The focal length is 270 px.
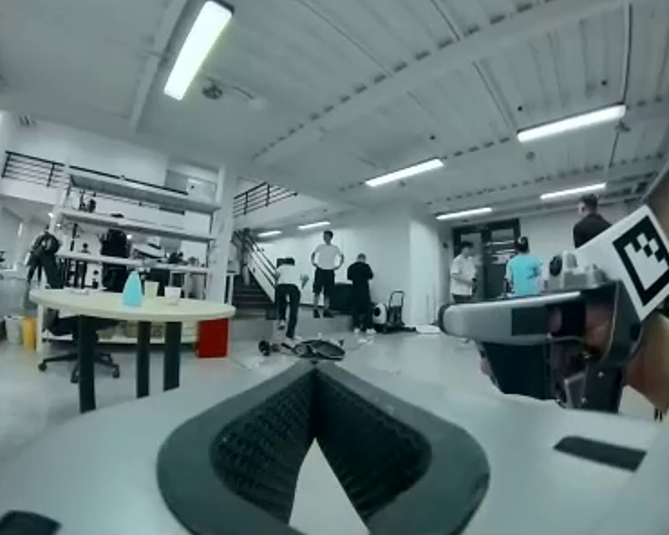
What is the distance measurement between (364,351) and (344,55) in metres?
3.574

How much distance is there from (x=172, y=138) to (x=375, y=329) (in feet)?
16.130

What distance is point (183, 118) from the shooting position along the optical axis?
9.487 ft

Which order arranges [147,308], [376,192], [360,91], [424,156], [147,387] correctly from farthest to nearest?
[376,192], [424,156], [360,91], [147,387], [147,308]

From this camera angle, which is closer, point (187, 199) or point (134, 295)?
point (134, 295)

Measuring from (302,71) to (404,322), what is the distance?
4896 millimetres

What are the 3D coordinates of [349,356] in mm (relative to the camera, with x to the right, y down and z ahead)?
(205, 1153, 3493)

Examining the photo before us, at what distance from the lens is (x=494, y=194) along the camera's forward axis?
202.92 inches

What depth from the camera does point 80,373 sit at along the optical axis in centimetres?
92.6

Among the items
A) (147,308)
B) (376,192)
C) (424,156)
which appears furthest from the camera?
(376,192)

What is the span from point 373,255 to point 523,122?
3777 millimetres

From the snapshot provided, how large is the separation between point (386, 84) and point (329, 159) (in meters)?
1.906

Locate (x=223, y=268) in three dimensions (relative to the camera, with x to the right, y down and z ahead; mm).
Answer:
(-1477, 32, 3465)

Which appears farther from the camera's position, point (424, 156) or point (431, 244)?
point (431, 244)

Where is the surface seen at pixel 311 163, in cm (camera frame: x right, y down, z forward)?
(-35.7, -171.5, 426.9)

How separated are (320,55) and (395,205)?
398.7cm

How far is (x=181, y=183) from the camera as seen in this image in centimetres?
689.7

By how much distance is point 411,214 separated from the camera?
5.668 metres

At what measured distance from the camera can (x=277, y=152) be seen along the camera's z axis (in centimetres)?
368.9

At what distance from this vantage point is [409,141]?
351.8 centimetres

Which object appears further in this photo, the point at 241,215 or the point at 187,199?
the point at 241,215

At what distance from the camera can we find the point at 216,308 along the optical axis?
125.4 centimetres

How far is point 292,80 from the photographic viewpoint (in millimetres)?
2345
